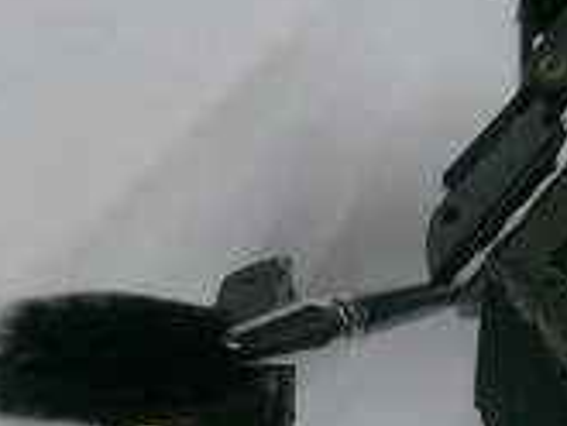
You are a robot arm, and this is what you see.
Question: What distance is pixel [290, 101] from the camera at?
Answer: about 332 mm

Question: What distance is pixel [221, 200] from the camera at?
Answer: about 275 mm

Question: What distance is pixel [479, 207] from the camera at?
Answer: about 144 mm

Question: What distance is pixel [242, 245] from the camera at?
Answer: about 262 mm

Question: What distance is pixel [506, 12] from the camera at?
Answer: about 467 mm

Question: What distance is pixel [486, 42] from the camera at?
Answer: about 428 mm

Question: What is the depth value of pixel [331, 403]?
Answer: about 225 mm

Question: Based on this photo, what's the distance between pixel [242, 245] and pixel [221, 200]?
Answer: about 22 mm

